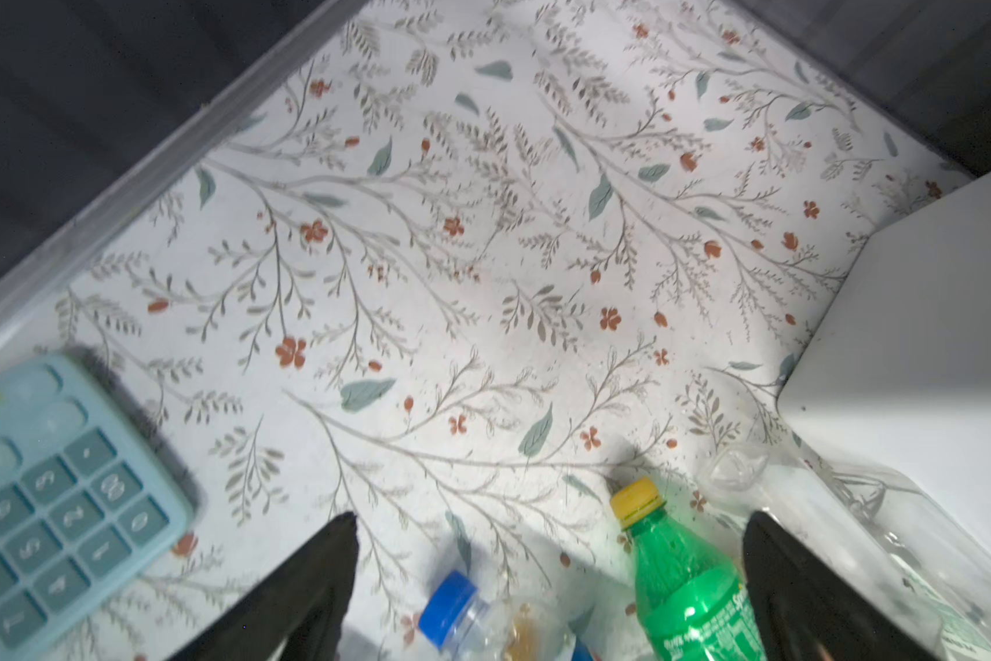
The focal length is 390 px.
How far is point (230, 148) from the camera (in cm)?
26.1
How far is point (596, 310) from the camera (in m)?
0.282
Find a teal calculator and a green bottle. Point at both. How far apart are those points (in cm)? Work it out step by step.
Teal calculator: at (90, 507), depth ~ 19.0 cm
Green bottle: at (693, 594), depth ~ 19.7 cm
Offset across the image ~ 29.9 cm
Depth offset = 19.7 - 19.0 = 0.7 cm
Straight-line distance = sqrt(offset across the image**2 + depth offset**2) = sqrt(29.9**2 + 0.7**2) = 29.9 cm
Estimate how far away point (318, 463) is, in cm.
22.7
